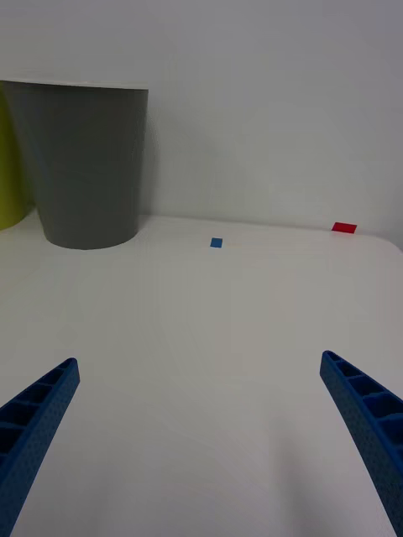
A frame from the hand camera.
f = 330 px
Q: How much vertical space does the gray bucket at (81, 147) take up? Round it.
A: 22 cm
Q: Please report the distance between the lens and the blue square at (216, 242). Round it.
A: 57 cm
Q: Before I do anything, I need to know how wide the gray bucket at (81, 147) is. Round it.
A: 16 cm
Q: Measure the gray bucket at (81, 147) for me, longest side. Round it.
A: 23 cm
